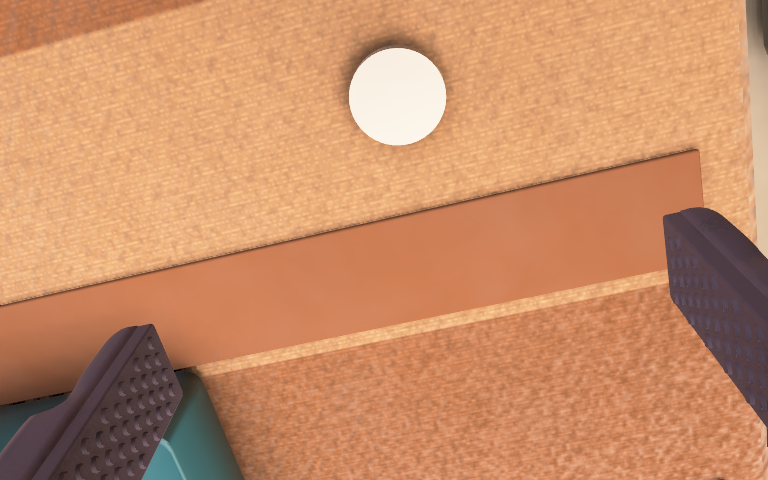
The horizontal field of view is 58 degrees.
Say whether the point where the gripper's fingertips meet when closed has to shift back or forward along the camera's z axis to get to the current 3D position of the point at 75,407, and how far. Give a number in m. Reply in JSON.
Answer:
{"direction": "back", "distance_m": 0.025}

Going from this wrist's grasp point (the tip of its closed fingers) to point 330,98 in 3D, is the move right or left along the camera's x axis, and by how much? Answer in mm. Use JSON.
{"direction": "left", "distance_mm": 30}

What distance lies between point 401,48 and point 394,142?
43 millimetres

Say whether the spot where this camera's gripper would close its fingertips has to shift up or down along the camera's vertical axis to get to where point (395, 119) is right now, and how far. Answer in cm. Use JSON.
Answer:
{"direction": "up", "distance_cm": 7.1}

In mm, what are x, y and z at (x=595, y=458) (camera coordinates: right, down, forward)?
(123, 127, 404)

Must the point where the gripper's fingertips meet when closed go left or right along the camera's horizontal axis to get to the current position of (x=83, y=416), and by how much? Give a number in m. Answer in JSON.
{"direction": "left", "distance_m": 0.059}

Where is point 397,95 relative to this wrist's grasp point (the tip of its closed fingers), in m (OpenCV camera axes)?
(0.001, -0.081, 0.162)

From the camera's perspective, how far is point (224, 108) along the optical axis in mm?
329

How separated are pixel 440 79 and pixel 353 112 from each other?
1.66 inches

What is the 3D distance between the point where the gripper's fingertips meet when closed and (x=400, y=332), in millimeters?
225

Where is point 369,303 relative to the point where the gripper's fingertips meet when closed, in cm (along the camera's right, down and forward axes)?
(-1.3, 1.8, 21.3)

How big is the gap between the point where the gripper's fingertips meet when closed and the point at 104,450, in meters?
0.066

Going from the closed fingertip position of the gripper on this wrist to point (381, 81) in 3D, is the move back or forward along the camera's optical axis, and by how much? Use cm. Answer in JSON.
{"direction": "forward", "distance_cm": 15.9}

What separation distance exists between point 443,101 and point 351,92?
0.042 meters

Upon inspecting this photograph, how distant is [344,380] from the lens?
0.388 meters

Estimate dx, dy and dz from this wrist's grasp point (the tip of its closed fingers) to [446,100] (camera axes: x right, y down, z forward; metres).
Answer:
(0.024, -0.080, 0.172)

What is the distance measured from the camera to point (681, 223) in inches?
5.33

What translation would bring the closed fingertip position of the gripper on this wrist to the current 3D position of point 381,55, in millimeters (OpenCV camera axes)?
(-6, -97, 155)

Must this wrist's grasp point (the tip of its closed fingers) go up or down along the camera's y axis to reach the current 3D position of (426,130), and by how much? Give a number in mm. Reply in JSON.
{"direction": "up", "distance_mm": 66}

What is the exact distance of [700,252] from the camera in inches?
4.87
